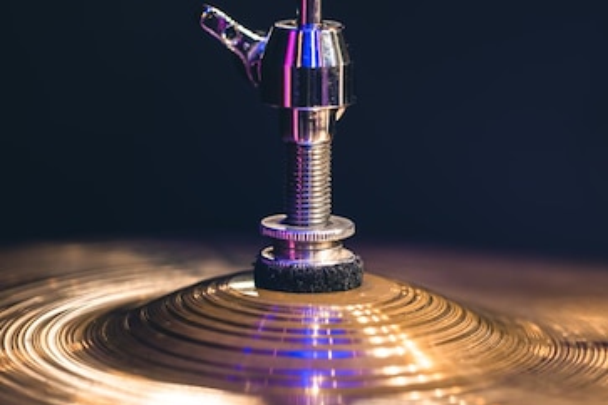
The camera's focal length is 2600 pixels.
how long is the knurled metal nut at (x=307, y=231) -> around 24 mm
how long is the thing, the black felt washer -> around 27 mm
what depth is the knurled metal nut at (x=307, y=231) at -> around 648 mm
Estimate the camera's range to the black felt washer. -> around 643 mm
